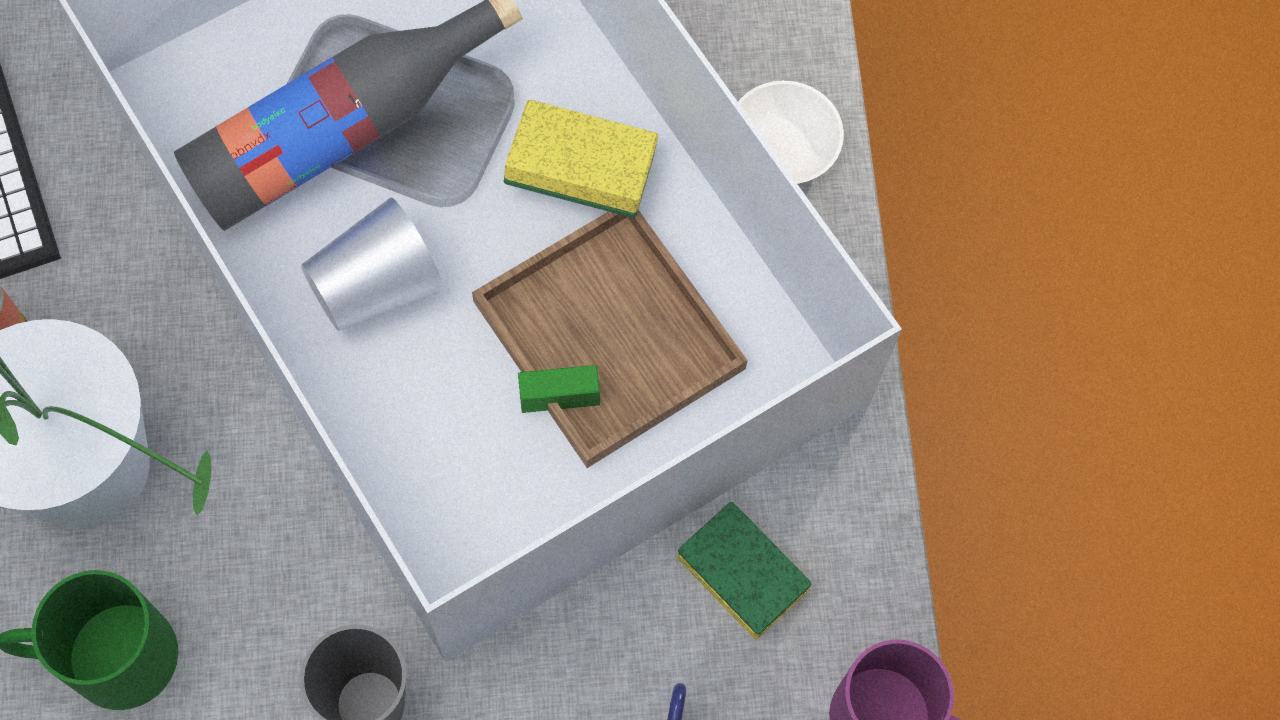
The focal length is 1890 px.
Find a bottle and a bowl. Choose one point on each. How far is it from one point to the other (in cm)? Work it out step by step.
Bottle: pixel (330, 112), depth ≈ 152.0 cm
Bowl: pixel (796, 126), depth ≈ 162.6 cm
Difference in the image plane ≈ 38.4 cm
Depth difference = 162.6 − 152.0 = 10.6 cm
Distance = √(difference in the image plane² + depth difference²) = √(38.4² + 10.6²) = 39.8 cm
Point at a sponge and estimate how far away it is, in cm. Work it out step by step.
Position in the image: (743, 570)
Edges: (702, 527), (784, 612)
Apparent size = √((784 − 702)² + (612 − 527)²) = 118 px
Actual size ≈ 9.1 cm
Depth = focal length × actual size / apparent size = 1890 × 9.1 / 118 = 145.8 cm
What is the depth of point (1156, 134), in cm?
245.3
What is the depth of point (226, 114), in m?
1.618
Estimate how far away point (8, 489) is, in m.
1.364
